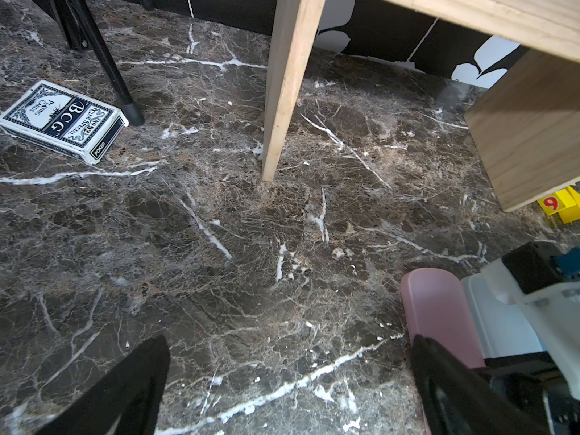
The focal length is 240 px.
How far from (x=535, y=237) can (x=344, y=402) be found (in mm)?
391

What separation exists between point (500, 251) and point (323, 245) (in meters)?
0.273

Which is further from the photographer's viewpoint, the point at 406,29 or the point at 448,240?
the point at 406,29

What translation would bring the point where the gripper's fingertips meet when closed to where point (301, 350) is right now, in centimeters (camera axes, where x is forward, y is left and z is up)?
(14.2, -1.0, -7.2)

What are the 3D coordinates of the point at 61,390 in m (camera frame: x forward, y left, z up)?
(0.192, 0.174, -0.123)

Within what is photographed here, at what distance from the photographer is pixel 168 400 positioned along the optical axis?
0.203 meters

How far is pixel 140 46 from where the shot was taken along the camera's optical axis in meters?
0.351

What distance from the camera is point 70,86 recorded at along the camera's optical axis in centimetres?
29.8

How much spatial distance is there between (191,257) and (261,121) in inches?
7.89

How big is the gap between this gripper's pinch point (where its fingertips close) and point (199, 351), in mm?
162

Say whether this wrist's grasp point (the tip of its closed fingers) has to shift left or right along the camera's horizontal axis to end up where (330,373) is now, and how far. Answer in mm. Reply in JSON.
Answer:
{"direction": "right", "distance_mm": 37}

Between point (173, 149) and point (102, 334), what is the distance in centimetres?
19.0

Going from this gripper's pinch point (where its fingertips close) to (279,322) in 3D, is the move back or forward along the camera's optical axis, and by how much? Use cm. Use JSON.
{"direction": "forward", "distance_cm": 14.8}

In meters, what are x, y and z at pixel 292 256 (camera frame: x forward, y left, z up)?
(0.275, -0.003, -0.040)

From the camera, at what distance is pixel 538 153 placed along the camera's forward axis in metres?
0.342

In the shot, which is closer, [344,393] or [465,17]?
[465,17]

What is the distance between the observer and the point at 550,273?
17.5 cm

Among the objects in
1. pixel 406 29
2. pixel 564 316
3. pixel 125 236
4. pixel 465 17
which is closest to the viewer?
pixel 465 17

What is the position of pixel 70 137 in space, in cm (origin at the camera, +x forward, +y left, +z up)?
(25.3, 22.6, 7.7)

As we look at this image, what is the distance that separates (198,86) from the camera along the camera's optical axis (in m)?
0.344

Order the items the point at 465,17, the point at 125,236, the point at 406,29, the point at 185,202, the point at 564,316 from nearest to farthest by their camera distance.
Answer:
the point at 465,17 → the point at 564,316 → the point at 125,236 → the point at 185,202 → the point at 406,29

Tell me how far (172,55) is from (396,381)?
483mm

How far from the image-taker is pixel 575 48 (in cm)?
16.0

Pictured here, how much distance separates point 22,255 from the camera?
22.0 centimetres

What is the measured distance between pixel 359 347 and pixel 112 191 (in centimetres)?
29.8

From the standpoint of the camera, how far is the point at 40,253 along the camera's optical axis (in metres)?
0.223

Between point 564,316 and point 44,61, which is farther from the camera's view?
point 44,61
